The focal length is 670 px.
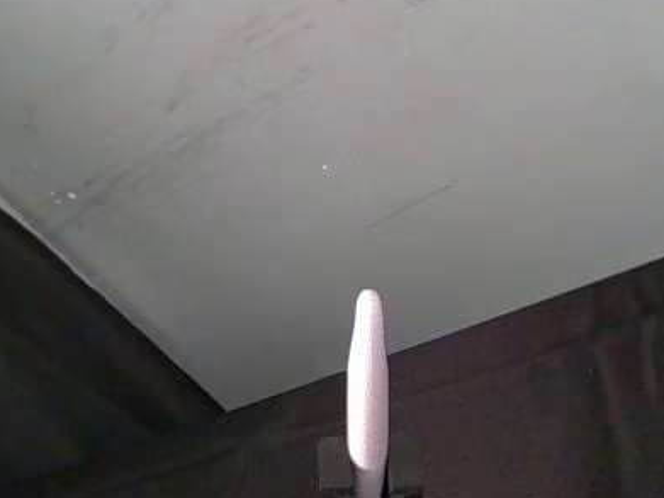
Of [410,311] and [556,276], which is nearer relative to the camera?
[556,276]

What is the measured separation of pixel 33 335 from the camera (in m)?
0.918

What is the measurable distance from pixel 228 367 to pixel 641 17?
71.3 cm

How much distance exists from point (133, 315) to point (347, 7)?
1.870ft

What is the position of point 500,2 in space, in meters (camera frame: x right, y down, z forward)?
(0.153, -0.224, 0.595)

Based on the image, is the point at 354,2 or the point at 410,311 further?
the point at 410,311

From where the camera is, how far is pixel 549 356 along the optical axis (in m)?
0.371

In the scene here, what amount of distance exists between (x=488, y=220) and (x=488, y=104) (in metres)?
0.140

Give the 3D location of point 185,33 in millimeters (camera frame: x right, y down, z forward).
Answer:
(-153, -226, 684)

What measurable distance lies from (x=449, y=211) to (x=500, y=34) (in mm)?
208

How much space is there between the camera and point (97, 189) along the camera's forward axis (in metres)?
0.848

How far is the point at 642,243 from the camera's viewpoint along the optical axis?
0.719m

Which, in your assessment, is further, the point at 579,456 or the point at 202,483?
the point at 202,483

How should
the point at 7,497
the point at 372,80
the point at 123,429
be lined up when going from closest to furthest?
the point at 372,80
the point at 7,497
the point at 123,429

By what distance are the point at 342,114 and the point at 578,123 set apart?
0.777 feet

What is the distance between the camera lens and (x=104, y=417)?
0.974 meters

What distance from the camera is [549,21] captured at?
59.7cm

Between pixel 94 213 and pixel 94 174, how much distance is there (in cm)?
6.5

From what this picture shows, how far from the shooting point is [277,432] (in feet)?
1.586

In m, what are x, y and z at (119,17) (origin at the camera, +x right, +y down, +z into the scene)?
(-0.225, -0.245, 0.689)

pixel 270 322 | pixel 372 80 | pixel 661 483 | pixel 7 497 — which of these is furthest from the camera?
pixel 270 322

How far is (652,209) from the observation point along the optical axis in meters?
0.692

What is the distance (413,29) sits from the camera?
2.062 feet
